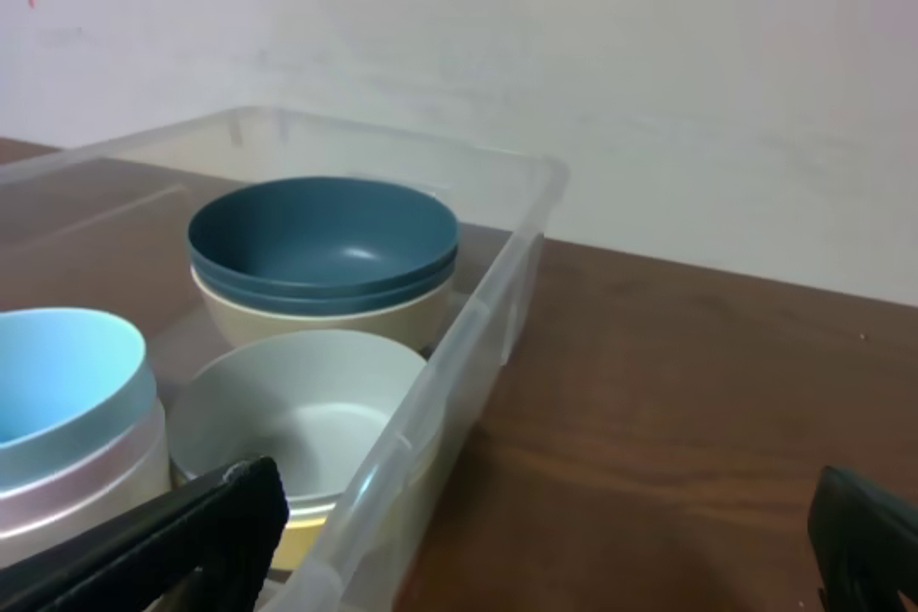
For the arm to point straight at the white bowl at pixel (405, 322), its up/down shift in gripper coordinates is 7.4 cm down.
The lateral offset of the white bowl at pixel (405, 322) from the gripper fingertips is 8.0 cm left.
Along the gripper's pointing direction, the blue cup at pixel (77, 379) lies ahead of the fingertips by 10.8 cm.
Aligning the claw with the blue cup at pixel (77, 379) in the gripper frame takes 18.0 cm left and 4.4 cm down.
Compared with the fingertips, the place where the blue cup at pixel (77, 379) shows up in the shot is higher.
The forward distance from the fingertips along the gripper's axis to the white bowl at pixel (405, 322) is 22.0 cm.
